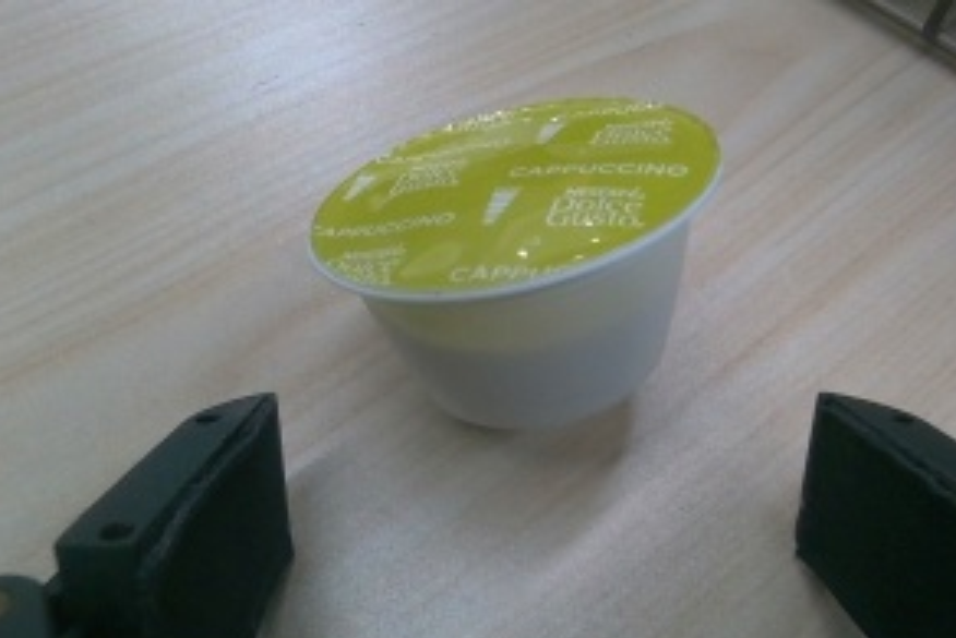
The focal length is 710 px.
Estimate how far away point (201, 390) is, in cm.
11.9
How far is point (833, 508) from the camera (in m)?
0.084
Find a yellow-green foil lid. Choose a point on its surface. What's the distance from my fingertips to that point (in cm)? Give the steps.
Where the fingertips would meet: at (535, 440), depth ~ 11.4 cm
Yellow-green foil lid: at (535, 188), depth ~ 8.7 cm
Ahead = object depth - fingertip depth = 8.7 - 11.4 = -2.7 cm
Right of the fingertips ~ -0.2 cm
Down from the fingertips ~ -3.3 cm
Distance = sqrt(ahead**2 + right**2 + down**2) = sqrt((-2.7)**2 + (-0.2)**2 + (-3.3)**2) = 4.3 cm
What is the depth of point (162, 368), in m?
0.121
